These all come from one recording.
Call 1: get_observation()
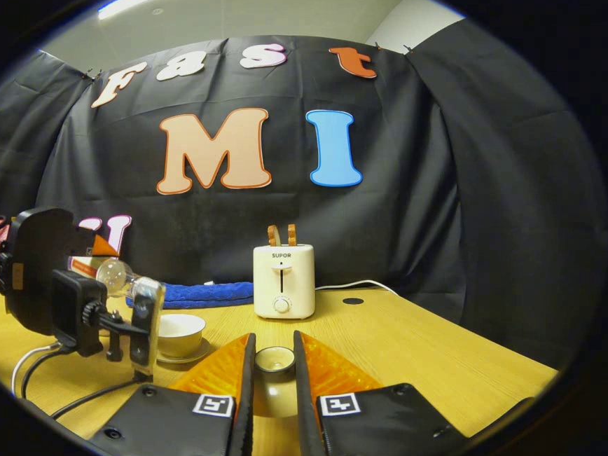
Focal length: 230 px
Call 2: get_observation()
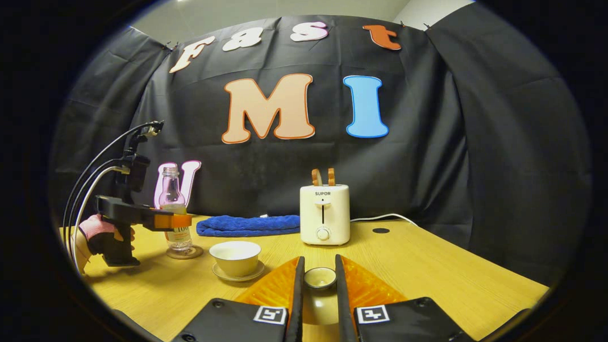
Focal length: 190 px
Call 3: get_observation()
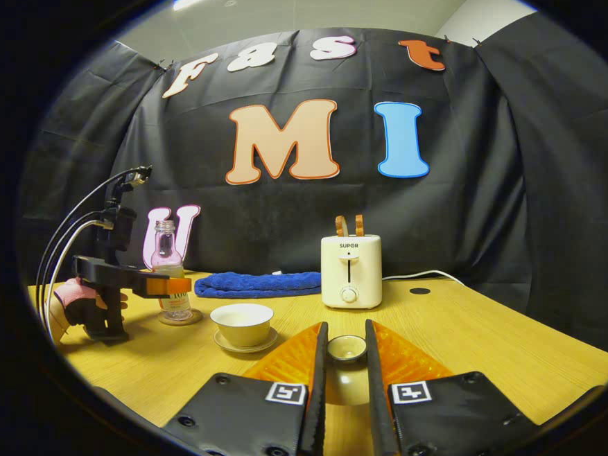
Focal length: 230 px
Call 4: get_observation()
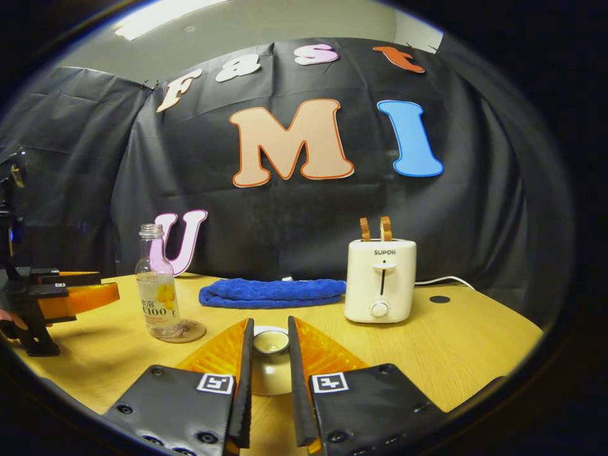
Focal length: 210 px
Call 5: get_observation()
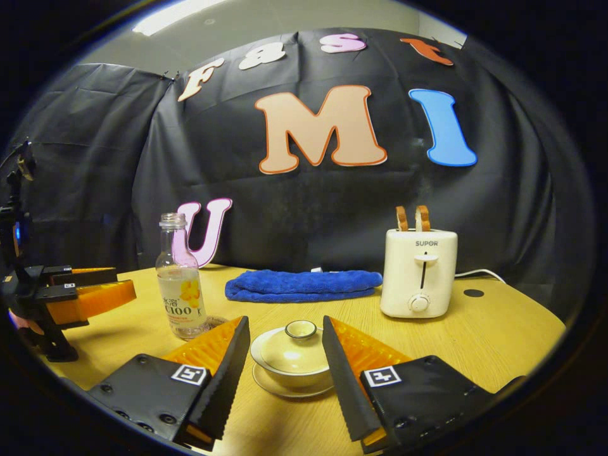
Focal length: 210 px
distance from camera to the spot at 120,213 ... 821 mm
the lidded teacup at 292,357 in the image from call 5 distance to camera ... 143 mm
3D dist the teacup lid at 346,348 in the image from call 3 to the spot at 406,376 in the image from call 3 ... 58 mm
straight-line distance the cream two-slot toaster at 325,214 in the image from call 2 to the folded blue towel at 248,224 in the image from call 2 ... 274 mm
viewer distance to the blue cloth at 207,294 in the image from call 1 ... 522 mm
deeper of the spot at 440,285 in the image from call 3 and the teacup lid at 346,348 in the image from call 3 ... The spot at 440,285 in the image from call 3
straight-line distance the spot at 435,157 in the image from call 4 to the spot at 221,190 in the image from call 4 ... 774 mm
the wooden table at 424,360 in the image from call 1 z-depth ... 223 mm
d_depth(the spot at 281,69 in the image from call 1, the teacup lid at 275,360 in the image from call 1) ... 649 mm
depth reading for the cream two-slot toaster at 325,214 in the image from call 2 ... 441 mm
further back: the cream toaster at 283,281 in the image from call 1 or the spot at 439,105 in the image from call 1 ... The spot at 439,105 in the image from call 1
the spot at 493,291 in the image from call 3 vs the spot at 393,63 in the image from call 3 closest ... The spot at 493,291 in the image from call 3
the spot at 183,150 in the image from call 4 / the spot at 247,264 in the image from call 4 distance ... 658 mm
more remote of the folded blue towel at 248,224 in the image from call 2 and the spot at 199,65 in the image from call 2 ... The spot at 199,65 in the image from call 2
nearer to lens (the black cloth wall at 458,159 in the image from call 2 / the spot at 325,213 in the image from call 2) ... The spot at 325,213 in the image from call 2
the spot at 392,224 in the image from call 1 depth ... 689 mm
